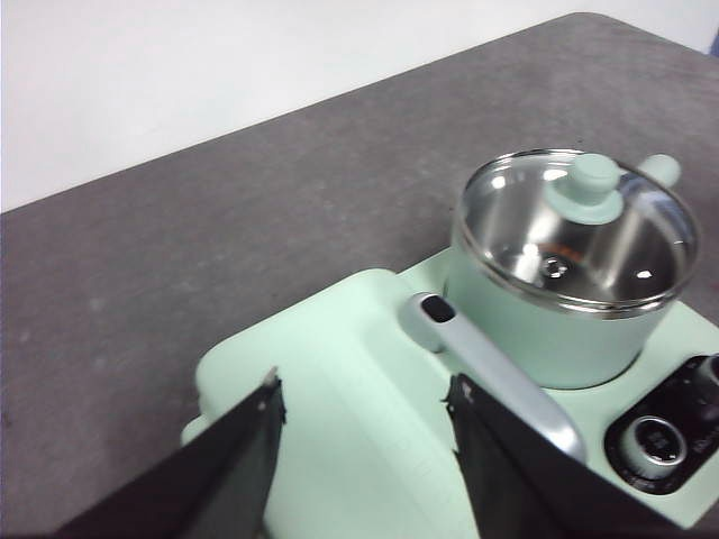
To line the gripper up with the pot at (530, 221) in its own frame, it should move 12 centimetres right and 3 centimetres down.
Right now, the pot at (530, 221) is 29 centimetres from the gripper tips.
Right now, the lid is 25 centimetres from the gripper tips.
